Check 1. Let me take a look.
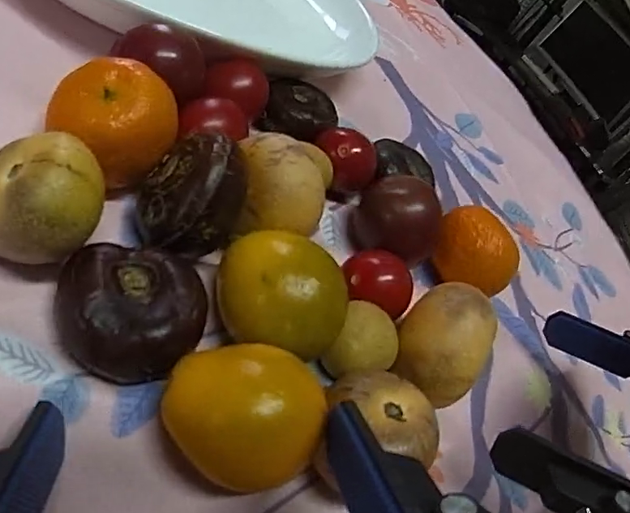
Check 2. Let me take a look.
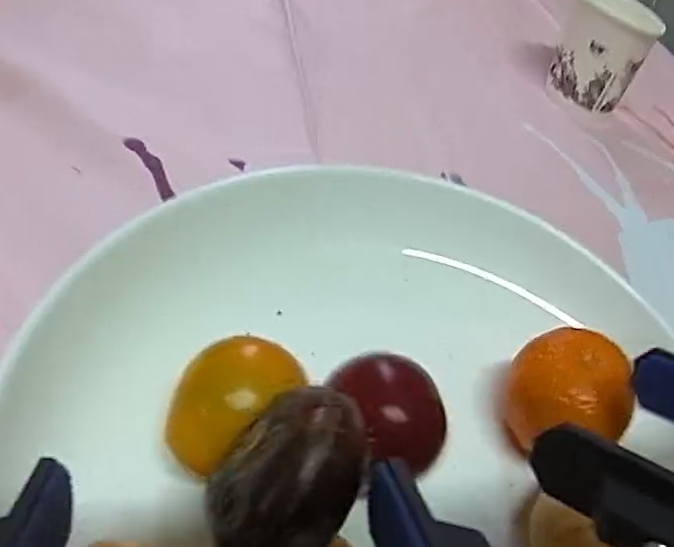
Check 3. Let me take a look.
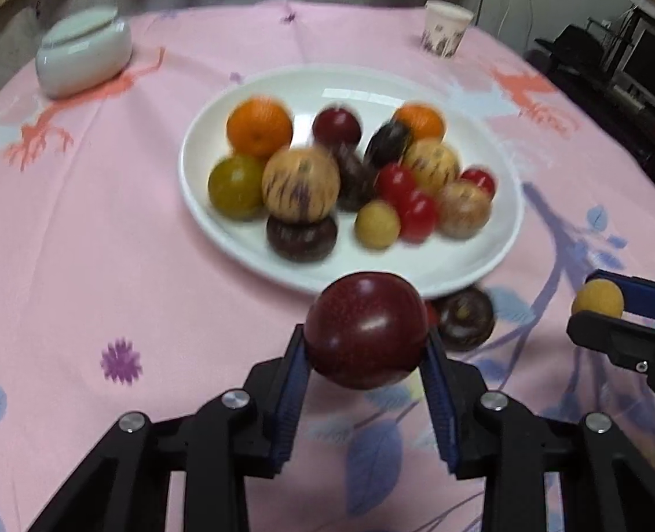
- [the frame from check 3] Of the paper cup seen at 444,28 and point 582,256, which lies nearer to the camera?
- That would be point 582,256.
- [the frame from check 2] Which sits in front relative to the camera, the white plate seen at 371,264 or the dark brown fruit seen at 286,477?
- The dark brown fruit, I think.
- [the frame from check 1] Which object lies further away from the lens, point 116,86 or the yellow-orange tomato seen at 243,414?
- Probably point 116,86.
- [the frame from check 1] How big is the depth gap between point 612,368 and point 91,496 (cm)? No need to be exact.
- That's about 11 centimeters.
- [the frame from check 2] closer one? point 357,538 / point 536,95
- It's point 357,538.
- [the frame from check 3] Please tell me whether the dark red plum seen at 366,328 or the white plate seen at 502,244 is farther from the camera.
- I'd go with the white plate.
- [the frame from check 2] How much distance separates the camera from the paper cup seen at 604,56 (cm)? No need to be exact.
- The paper cup seen at 604,56 sits about 37 centimeters away.
